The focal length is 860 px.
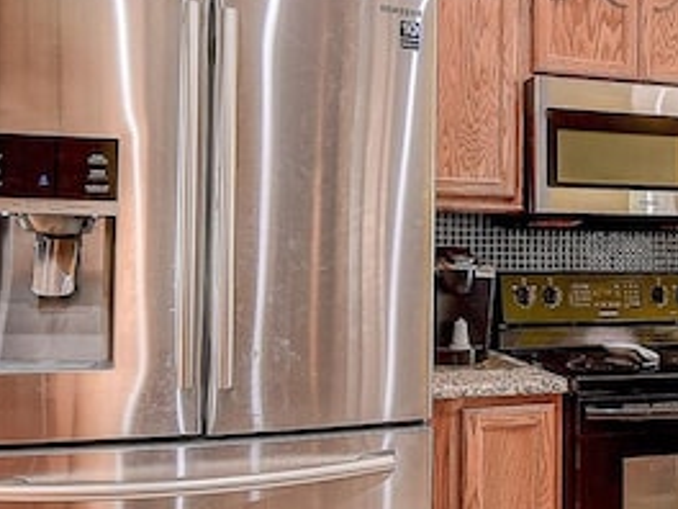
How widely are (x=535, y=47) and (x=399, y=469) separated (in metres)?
1.33

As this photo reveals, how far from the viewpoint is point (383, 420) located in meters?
1.88

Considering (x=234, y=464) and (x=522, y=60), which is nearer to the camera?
(x=234, y=464)

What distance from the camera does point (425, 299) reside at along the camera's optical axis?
1906 mm

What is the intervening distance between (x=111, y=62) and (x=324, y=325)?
0.66 metres

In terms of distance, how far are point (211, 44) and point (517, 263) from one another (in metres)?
1.35

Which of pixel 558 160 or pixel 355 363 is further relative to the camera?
pixel 558 160

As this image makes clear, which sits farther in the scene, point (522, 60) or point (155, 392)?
point (522, 60)

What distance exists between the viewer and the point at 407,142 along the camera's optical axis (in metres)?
1.88

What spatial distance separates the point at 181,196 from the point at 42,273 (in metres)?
0.31

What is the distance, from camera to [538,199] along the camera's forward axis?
246 cm

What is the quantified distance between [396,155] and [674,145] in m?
1.13

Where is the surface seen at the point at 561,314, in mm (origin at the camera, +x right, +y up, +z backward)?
(723, -196, -2724)

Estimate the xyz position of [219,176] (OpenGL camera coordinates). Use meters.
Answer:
(-0.23, 0.16, -1.78)

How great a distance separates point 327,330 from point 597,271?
51.5 inches

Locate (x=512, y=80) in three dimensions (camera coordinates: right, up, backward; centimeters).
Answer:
(51, 51, -249)

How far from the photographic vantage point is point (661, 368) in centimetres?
223

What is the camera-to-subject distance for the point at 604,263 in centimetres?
282

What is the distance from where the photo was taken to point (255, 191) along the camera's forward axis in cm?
180

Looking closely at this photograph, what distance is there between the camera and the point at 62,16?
1747 millimetres

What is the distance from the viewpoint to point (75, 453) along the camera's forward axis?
175 centimetres
